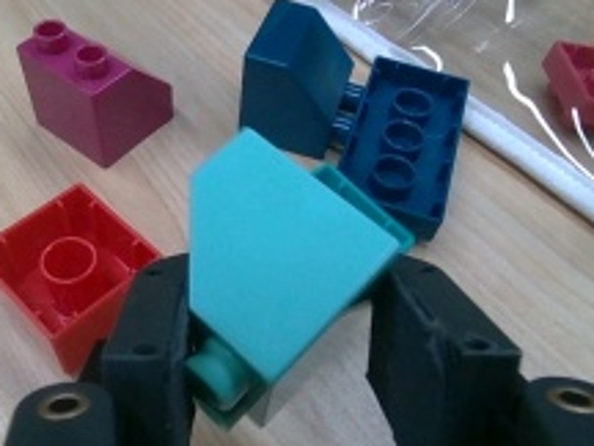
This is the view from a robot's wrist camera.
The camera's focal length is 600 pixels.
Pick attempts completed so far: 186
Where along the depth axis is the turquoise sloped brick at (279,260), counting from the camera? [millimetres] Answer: Approximately 84 millimetres.
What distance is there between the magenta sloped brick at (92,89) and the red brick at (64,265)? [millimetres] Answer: 50 millimetres or so.
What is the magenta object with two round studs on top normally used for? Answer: Building toy structures
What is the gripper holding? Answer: A turquoise sloped toy brick
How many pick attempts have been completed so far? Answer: 186 pick attempts
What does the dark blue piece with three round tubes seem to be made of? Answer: It seems to be made of hard plastic.
